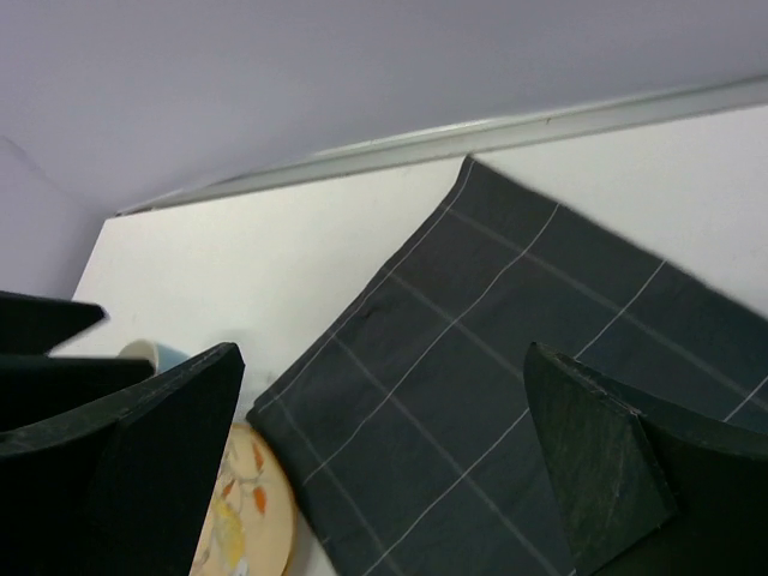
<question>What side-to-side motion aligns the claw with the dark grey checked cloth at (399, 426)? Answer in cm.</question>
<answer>right by 1.6</answer>
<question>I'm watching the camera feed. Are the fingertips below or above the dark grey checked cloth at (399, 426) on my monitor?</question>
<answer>Above</answer>
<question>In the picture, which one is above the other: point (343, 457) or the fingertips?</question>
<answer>The fingertips</answer>
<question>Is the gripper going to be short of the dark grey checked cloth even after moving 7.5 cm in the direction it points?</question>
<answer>Yes</answer>
